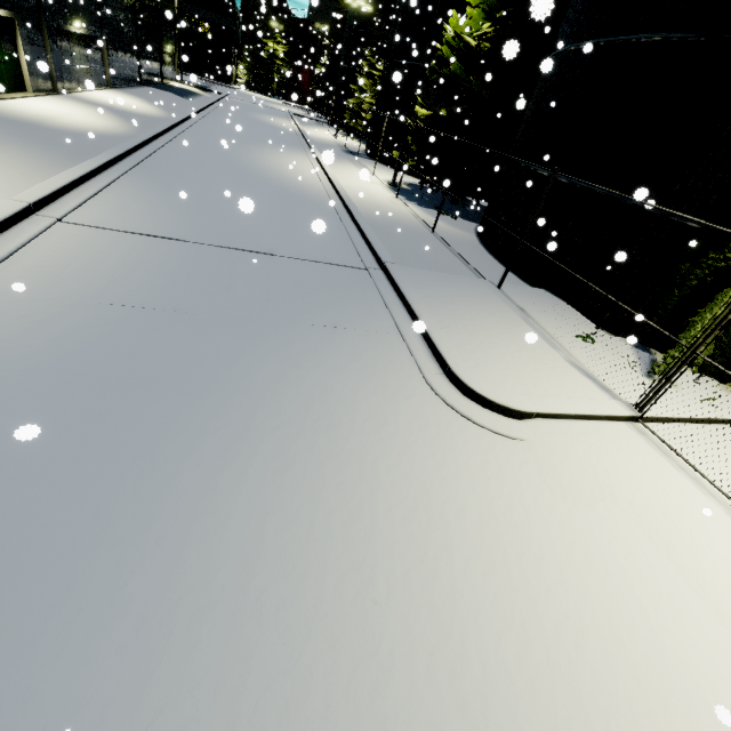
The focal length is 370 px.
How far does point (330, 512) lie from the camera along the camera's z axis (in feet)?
12.1

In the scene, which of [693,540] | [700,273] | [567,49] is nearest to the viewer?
[693,540]

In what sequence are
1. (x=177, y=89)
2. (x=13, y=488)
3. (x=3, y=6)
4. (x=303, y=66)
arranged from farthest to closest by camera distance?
(x=303, y=66) > (x=177, y=89) > (x=3, y=6) > (x=13, y=488)

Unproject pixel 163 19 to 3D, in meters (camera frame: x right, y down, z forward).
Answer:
(-19.41, -33.26, 35.19)

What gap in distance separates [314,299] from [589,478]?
217 inches

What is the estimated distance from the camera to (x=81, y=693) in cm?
228

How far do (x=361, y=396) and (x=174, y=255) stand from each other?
513cm

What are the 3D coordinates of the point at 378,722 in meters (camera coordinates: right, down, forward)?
(0.09, 2.46, 2.52)

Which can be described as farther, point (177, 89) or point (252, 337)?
point (177, 89)

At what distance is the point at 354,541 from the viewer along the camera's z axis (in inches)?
138

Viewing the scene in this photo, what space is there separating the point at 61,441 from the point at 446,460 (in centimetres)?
418

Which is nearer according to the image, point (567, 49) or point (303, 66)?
point (567, 49)

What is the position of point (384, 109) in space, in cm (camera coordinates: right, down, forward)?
(137, -1864, 2656)

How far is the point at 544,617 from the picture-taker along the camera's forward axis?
3.38m

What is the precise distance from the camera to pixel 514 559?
3.79 metres

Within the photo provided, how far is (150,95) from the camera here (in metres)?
26.2

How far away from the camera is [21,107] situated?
13.9 m

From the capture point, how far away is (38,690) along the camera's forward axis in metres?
2.25

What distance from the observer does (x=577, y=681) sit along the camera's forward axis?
3.03 meters

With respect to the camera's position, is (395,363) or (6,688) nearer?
(6,688)

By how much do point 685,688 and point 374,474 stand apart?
3276 mm

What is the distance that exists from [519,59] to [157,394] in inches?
843

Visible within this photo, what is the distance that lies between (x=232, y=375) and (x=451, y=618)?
12.3ft
